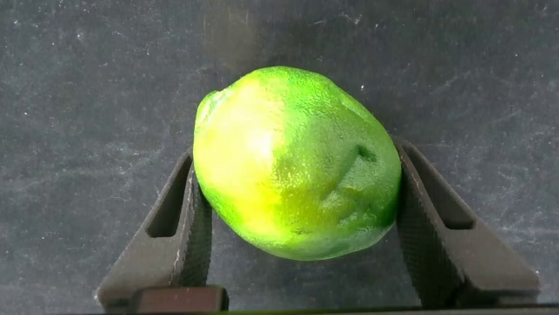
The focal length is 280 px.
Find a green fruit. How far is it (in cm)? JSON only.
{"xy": [298, 158], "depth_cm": 7.4}
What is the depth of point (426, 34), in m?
0.12
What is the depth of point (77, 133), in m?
0.12
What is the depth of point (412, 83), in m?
0.12
